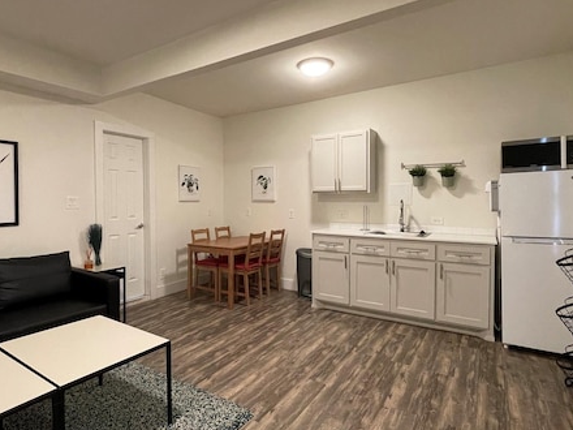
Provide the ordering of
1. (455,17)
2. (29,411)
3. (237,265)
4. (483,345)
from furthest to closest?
(237,265) → (483,345) → (455,17) → (29,411)

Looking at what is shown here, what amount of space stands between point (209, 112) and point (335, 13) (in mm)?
3359

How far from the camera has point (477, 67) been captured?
3.58 m

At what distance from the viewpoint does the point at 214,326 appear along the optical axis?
11.3 ft

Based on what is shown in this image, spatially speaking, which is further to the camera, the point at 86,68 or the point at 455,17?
the point at 86,68

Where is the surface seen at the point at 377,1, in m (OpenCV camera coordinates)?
(0.52, -1.24, 1.94)

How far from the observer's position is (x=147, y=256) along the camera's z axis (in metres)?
4.30

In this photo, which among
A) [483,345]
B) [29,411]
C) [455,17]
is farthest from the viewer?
[483,345]

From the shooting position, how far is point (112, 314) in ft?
9.21

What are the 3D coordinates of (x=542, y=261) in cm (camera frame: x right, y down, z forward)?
(208, 37, 289)

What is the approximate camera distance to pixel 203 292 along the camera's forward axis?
4718mm

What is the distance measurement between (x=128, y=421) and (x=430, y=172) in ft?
12.0

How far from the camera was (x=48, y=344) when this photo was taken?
1864mm

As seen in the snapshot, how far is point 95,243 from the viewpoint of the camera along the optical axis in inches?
138

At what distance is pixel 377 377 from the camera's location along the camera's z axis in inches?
102

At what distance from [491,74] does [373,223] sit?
6.63 ft

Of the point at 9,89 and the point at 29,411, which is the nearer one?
the point at 29,411

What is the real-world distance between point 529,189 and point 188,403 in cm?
308

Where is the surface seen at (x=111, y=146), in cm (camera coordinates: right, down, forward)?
(-210, -82, 386)

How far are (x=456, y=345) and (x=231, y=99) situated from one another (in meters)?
3.76

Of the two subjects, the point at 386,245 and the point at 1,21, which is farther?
the point at 386,245

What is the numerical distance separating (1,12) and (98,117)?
142 centimetres

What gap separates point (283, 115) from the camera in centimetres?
487
